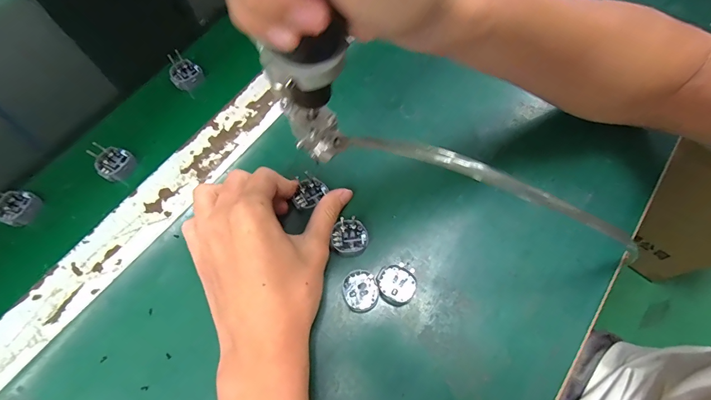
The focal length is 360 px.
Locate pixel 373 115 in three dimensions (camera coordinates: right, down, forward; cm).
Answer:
(1.6, -7.5, 32.5)

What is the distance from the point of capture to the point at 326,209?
0.27m

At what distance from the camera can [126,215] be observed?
0.29 meters

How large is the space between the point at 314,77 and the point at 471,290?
7.49 inches

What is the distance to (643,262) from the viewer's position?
95.4 centimetres

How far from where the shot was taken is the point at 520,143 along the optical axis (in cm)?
30.9

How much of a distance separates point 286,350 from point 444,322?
113mm

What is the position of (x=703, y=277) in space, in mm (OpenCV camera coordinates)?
(889, 197, 932)

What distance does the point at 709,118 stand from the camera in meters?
0.24

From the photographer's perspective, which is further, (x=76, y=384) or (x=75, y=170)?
(x=75, y=170)

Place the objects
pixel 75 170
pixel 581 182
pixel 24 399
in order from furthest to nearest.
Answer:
pixel 75 170 → pixel 581 182 → pixel 24 399

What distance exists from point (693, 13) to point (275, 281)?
1.720 feet

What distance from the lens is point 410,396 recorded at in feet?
0.79

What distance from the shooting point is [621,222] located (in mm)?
286

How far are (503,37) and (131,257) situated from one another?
0.948 feet

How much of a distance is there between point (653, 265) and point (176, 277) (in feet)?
3.73

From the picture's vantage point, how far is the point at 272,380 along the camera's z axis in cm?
19.7

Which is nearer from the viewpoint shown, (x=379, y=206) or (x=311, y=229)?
(x=311, y=229)

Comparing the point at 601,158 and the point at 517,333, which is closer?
the point at 517,333

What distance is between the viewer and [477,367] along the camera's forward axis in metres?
0.24

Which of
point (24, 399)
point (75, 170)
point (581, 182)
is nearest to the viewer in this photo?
point (24, 399)

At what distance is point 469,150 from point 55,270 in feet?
1.13

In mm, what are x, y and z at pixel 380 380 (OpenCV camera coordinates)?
(17, 121, 245)
